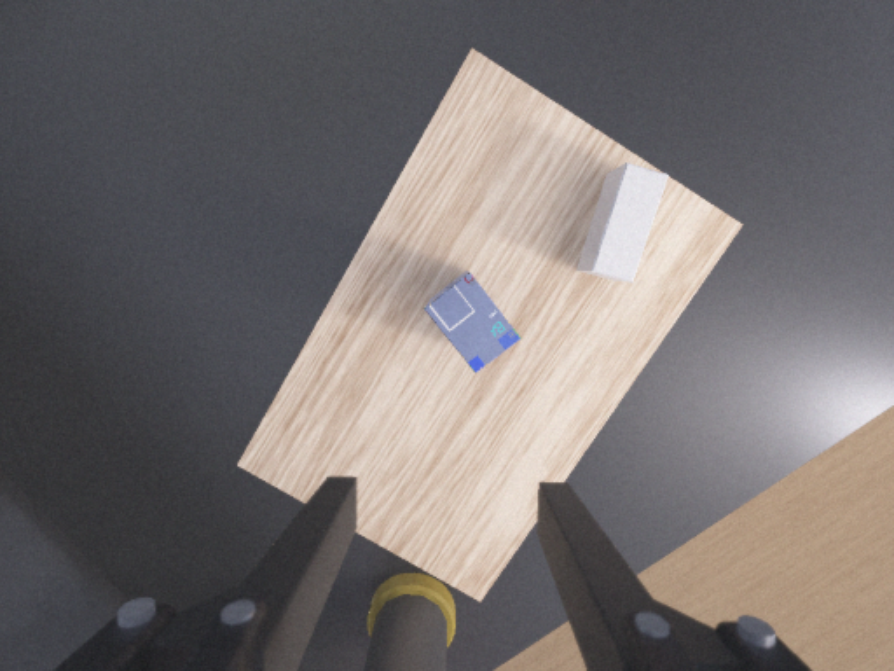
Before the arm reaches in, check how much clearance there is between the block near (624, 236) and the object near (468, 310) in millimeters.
roughly 79 mm

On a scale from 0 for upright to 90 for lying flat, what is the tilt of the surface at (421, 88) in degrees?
roughly 90 deg

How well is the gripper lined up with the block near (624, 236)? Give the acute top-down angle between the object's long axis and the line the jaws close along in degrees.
roughly 76 deg

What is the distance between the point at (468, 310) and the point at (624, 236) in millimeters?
roughly 145 mm

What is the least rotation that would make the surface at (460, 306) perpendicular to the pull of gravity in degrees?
roughly 0 deg

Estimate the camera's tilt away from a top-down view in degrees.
roughly 9 deg

